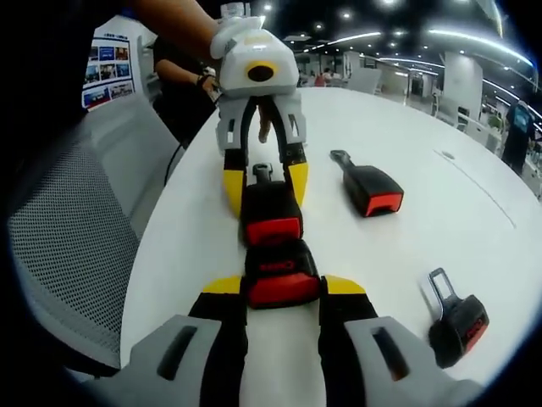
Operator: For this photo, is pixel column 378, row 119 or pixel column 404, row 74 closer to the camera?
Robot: pixel column 378, row 119
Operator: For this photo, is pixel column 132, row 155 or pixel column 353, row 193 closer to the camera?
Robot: pixel column 353, row 193
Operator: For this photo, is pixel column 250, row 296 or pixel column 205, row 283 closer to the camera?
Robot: pixel column 250, row 296
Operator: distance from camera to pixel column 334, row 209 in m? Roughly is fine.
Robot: 0.20m
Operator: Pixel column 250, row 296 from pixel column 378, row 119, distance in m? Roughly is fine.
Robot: 0.67m
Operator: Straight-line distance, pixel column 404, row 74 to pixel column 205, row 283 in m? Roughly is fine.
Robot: 6.60m
